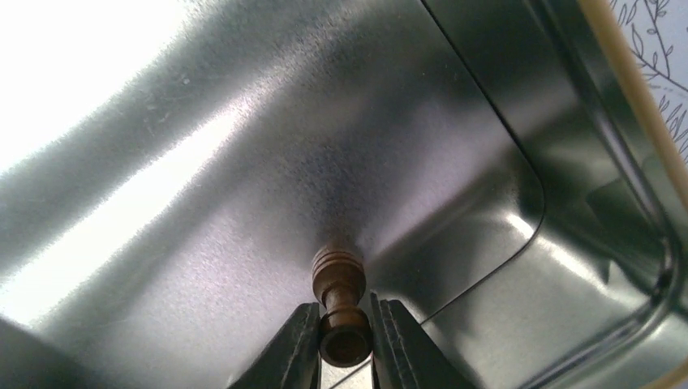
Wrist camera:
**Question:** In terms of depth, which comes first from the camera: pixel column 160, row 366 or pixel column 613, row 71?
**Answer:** pixel column 613, row 71

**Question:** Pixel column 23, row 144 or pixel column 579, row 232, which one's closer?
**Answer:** pixel column 23, row 144

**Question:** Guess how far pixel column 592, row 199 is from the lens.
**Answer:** 11.4 cm

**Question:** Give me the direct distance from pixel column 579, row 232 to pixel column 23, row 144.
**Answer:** 17.2 cm

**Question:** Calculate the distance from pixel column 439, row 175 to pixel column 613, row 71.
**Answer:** 5.7 cm

